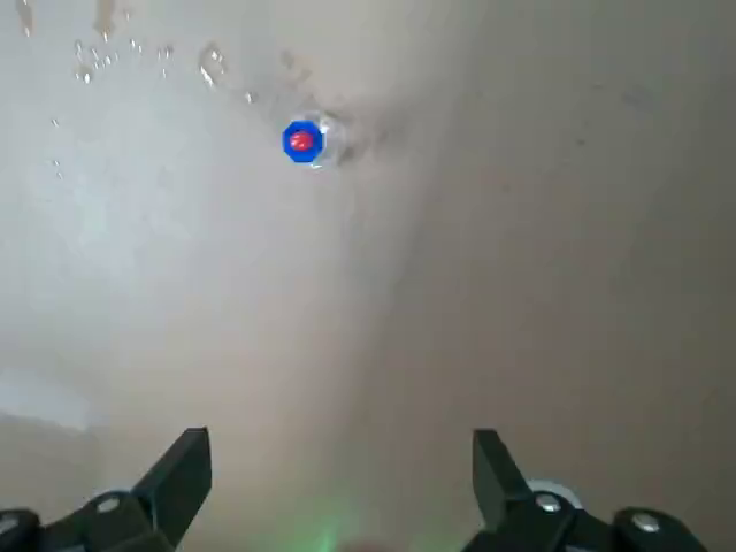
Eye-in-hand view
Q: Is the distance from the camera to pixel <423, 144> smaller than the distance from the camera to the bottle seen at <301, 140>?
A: nope
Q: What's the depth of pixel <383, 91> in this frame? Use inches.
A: Looks like 18.3 inches.
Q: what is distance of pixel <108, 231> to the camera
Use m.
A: It's 0.527 meters away.
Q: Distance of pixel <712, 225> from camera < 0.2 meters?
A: nope
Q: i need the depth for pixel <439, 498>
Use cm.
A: Around 61.3 centimeters.
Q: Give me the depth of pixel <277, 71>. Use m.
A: I'd estimate 0.465 meters.
